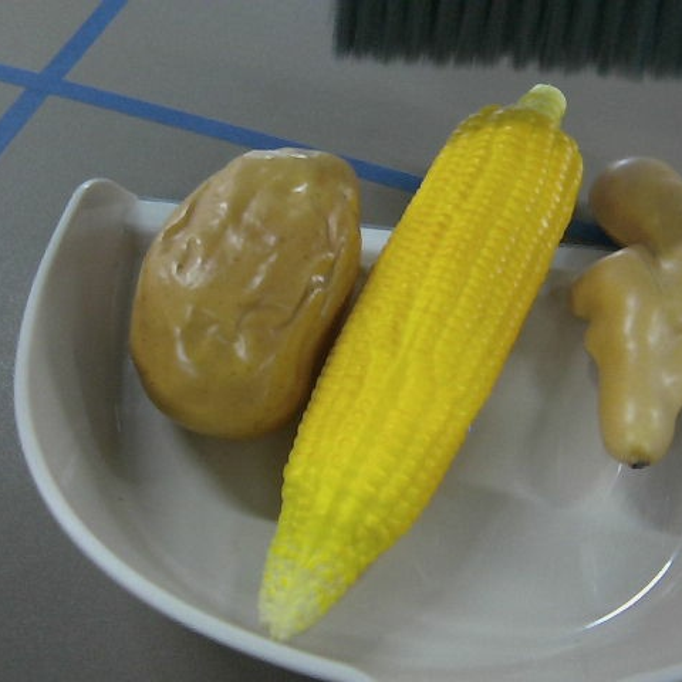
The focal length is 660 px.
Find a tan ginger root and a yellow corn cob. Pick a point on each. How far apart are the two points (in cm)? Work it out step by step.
Tan ginger root: pixel (654, 294), depth ≈ 21.6 cm
Yellow corn cob: pixel (421, 351), depth ≈ 18.0 cm
Difference across the image ≈ 8.1 cm
Depth difference = 21.6 - 18.0 = 3.6 cm
Total distance = √(difference across the image² + depth difference²) = √(8.1² + 3.6²) = 8.9 cm
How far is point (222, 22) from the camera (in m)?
0.315
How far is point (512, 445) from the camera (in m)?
0.216
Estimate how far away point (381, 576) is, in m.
0.189
